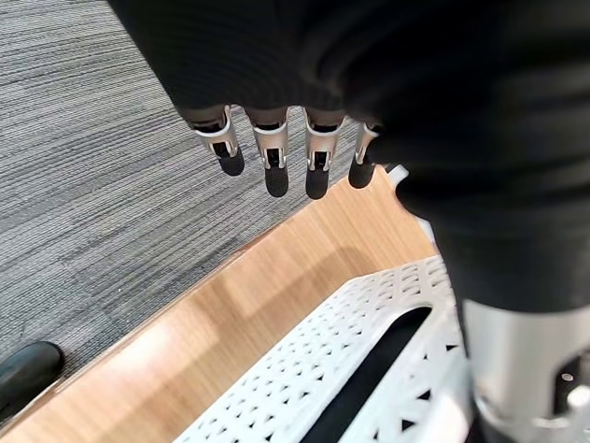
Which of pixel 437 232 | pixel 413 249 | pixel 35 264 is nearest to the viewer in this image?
pixel 437 232

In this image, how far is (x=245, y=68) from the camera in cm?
7.7

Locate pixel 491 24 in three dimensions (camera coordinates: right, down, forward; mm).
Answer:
(30, -30, 45)

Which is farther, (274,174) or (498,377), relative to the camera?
(274,174)

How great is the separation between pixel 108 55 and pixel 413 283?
0.731 metres

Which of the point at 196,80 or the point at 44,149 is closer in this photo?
the point at 196,80

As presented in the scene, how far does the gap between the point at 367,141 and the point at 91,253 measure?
1.734 feet

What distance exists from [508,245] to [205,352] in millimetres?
180

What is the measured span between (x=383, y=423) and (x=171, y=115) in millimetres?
690

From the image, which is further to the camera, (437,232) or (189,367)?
(189,367)

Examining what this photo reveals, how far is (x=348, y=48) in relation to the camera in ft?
0.201

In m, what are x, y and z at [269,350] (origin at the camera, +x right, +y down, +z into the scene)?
(-0.018, 0.091, 0.201)

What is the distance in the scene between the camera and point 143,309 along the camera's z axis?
50.7 centimetres

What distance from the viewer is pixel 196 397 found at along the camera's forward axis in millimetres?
173

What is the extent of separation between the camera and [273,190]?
17.8 centimetres

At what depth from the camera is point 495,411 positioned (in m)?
0.063

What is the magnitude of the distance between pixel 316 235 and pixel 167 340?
14.1cm

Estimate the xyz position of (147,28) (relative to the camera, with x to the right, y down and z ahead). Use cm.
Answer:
(-3.3, -4.3, 6.8)

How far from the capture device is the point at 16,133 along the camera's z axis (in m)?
0.494

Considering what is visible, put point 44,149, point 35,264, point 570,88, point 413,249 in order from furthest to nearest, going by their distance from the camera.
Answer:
1. point 44,149
2. point 35,264
3. point 413,249
4. point 570,88

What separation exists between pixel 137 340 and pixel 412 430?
157mm

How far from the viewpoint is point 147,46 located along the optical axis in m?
0.075

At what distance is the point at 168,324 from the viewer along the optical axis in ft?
0.587
